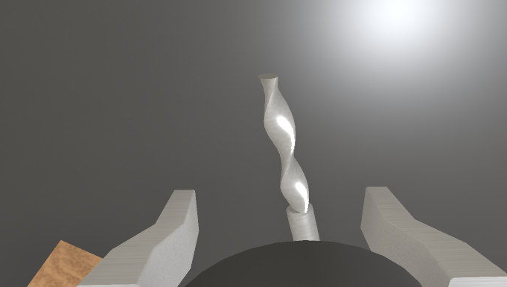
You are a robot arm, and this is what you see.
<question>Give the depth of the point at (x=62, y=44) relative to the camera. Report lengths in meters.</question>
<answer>roughly 0.127 meters</answer>
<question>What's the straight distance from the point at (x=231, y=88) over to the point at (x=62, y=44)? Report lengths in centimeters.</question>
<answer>roughly 6.1 centimeters</answer>
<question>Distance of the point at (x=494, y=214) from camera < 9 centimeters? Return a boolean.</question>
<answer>false</answer>
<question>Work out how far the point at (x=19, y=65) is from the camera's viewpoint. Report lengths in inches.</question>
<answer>roughly 5.1 inches</answer>
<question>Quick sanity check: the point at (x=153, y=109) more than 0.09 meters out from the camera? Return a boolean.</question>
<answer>true</answer>
